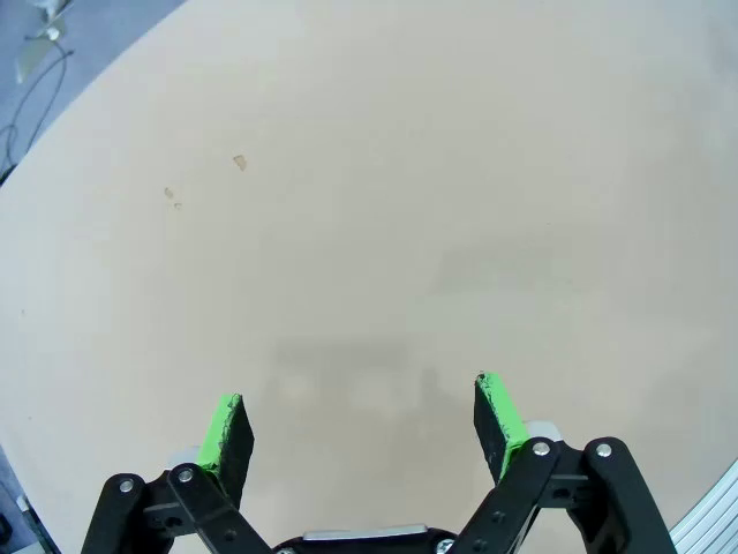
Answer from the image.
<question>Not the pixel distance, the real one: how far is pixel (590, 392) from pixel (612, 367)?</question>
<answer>About 22 millimeters</answer>
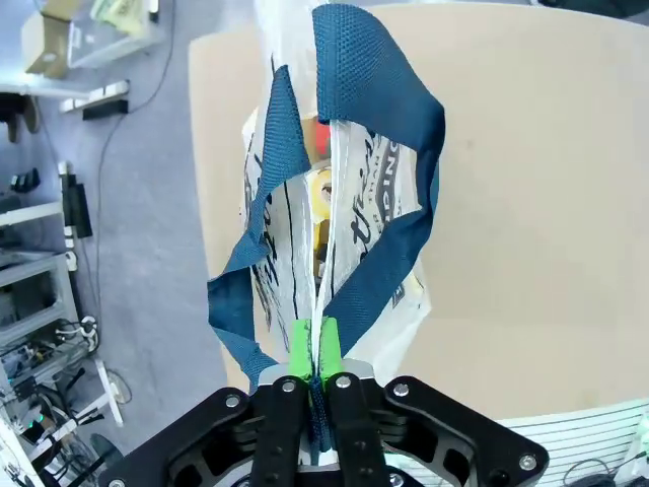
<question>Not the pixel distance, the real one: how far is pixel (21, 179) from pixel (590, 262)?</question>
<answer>About 2732 millimeters</answer>
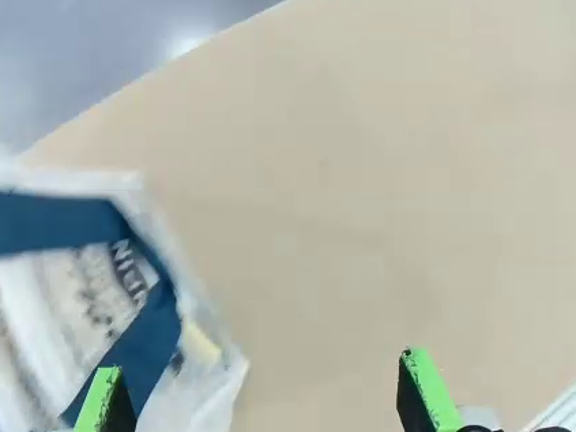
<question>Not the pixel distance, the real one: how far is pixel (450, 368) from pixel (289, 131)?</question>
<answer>About 325 millimeters</answer>
